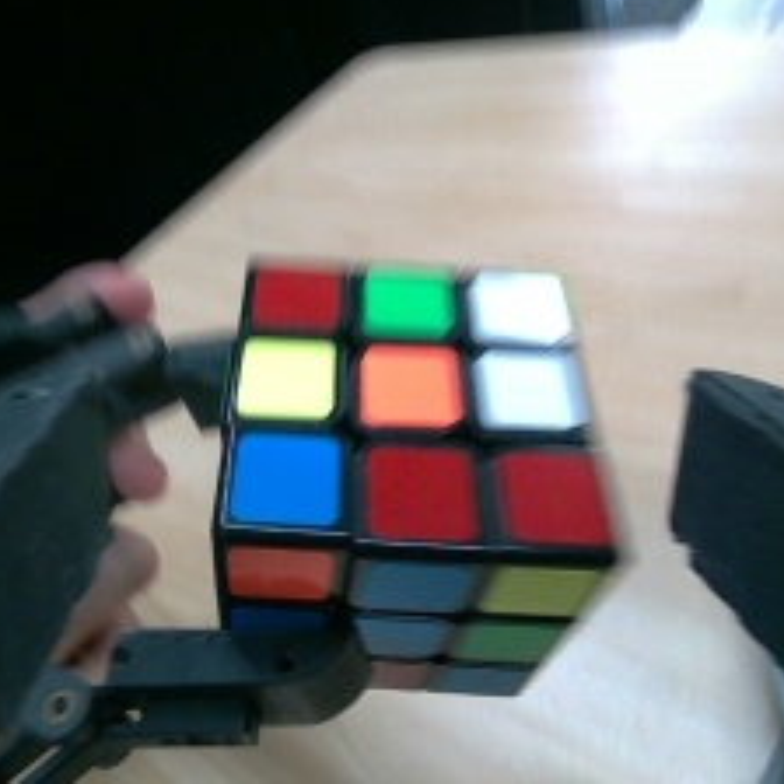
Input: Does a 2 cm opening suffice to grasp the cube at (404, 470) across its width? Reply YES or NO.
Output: NO
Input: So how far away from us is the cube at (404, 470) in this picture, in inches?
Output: approx. 4.2 in
